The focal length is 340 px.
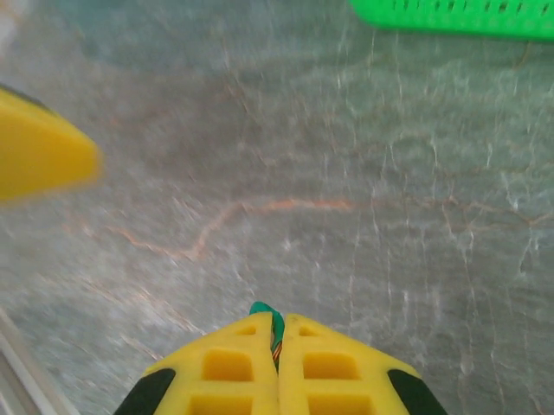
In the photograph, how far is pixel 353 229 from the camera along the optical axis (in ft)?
0.586

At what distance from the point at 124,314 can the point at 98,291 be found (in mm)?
34

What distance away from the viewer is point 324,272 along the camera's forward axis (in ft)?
0.584

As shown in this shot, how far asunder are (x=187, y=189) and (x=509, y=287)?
0.637ft

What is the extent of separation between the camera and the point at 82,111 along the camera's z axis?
33.1cm

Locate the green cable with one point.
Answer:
(278, 324)

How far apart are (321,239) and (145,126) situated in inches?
7.30

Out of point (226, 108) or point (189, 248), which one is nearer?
point (189, 248)

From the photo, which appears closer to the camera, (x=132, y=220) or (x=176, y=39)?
(x=132, y=220)

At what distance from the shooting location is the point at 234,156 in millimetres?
230

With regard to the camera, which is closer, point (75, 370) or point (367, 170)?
point (367, 170)

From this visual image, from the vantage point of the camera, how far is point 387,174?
0.181 m

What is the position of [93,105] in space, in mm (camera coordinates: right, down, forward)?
(-183, -97, 327)

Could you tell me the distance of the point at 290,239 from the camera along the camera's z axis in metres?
0.193

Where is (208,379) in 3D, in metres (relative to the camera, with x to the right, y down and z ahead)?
(-0.014, 0.035, 0.067)

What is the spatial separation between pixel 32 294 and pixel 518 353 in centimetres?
33.0

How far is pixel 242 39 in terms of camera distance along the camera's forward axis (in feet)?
0.867

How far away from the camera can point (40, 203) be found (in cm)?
31.2
